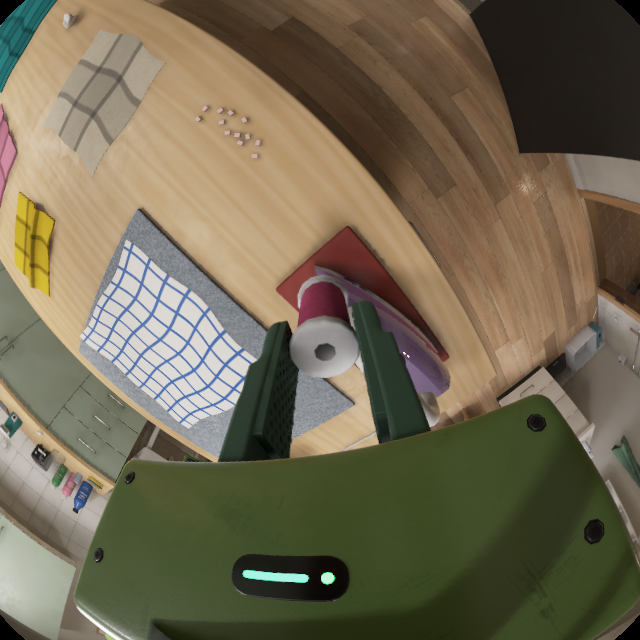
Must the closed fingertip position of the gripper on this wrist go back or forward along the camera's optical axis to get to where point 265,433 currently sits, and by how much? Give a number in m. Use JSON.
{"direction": "back", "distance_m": 0.073}

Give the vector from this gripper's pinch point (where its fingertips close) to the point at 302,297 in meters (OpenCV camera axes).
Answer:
(-0.013, -0.013, 0.012)

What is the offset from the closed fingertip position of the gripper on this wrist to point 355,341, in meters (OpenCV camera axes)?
(0.013, 0.011, -0.031)

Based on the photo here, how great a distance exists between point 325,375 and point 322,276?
6.4 centimetres

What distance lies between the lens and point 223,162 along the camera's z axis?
29.3 cm

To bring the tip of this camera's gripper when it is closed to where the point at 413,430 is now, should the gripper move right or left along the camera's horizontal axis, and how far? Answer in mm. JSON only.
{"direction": "right", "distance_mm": 20}

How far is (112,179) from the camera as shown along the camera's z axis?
285 millimetres

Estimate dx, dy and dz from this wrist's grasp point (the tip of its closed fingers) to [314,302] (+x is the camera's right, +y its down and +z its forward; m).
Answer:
(-0.005, -0.008, -0.012)

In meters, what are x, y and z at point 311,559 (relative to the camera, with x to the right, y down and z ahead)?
(-0.001, 0.036, 0.028)

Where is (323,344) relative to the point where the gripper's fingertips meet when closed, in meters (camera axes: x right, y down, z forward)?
(-0.001, 0.012, -0.031)

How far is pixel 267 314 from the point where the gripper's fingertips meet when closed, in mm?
272

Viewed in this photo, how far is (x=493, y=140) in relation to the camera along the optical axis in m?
0.922

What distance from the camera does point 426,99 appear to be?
86.0 centimetres

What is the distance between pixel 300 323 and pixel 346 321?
22 millimetres

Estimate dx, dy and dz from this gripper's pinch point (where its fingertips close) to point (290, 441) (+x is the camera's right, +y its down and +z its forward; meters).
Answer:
(-0.013, 0.046, -0.057)

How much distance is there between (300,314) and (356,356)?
3.8cm

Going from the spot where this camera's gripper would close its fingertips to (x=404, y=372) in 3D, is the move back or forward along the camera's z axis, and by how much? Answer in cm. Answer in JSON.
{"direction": "back", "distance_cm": 7.0}

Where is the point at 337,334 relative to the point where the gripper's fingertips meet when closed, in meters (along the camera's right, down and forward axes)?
(0.005, 0.007, -0.033)

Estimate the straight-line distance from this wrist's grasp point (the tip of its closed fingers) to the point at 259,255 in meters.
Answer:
0.247

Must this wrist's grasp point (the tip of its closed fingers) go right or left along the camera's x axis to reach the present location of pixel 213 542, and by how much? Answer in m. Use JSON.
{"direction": "left", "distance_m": 0.021}
